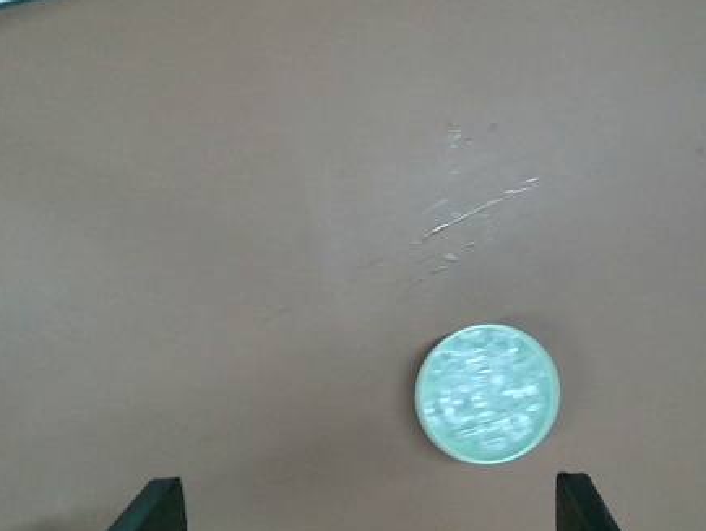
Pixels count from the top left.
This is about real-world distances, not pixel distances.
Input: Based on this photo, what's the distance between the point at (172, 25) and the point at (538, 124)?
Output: About 39 cm apart.
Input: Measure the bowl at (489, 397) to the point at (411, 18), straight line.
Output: ~40 cm
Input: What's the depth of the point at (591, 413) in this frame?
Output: Its depth is about 64 cm.
